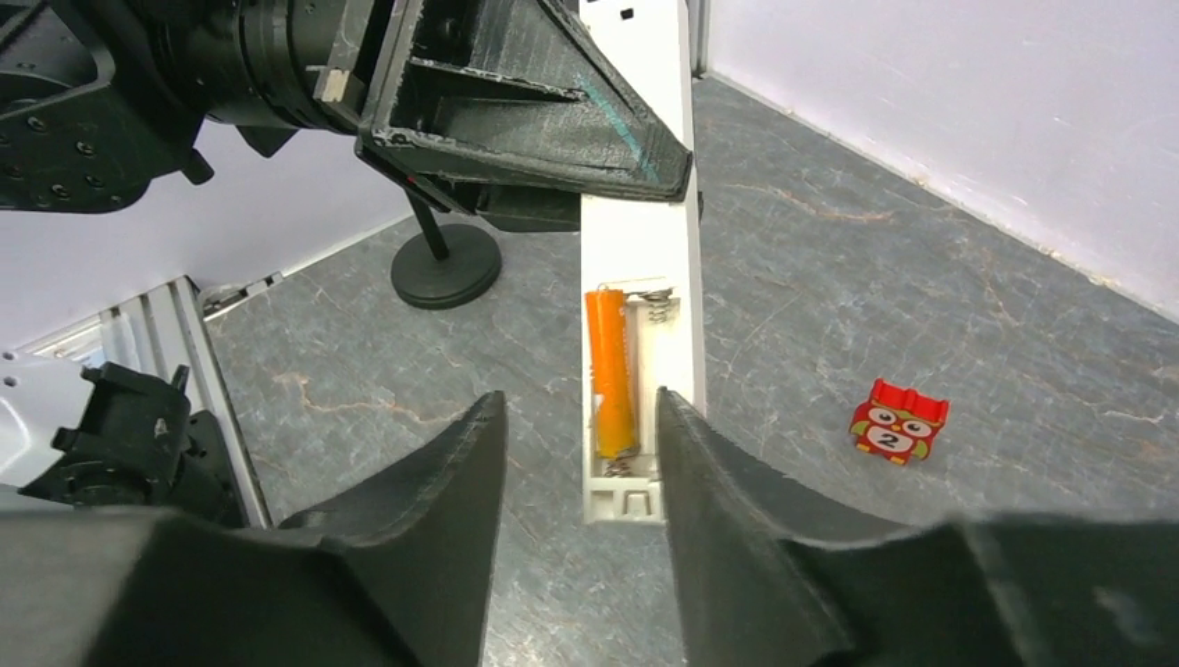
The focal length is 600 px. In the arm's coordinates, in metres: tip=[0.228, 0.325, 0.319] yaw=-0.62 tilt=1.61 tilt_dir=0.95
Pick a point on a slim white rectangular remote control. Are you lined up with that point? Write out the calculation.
Slim white rectangular remote control: at (640, 252)
Spot straight below the gripper: (583, 417)
Gap right in the picture ≈ 0.017 m
Gap up in the picture ≈ 0.034 m
Picture right, in the arm's axes = (cos(yaw), sin(yaw)) = (cos(-0.62), sin(-0.62)) = (0.814, -0.581)
Picture up, in the arm's axes = (-sin(yaw), cos(yaw)) = (0.581, 0.814)
Move = gap right · picture right + gap up · picture up = 0.017 · (0.814, -0.581) + 0.034 · (0.581, 0.814) = (0.034, 0.018) m
Goal = tip + move = (0.228, 0.325) + (0.034, 0.018) = (0.262, 0.343) m
Length of the move = √(0.034² + 0.018²) = 0.038 m
Lined up (within 0.02 m)? 0.038 ≥ 0.02, so no
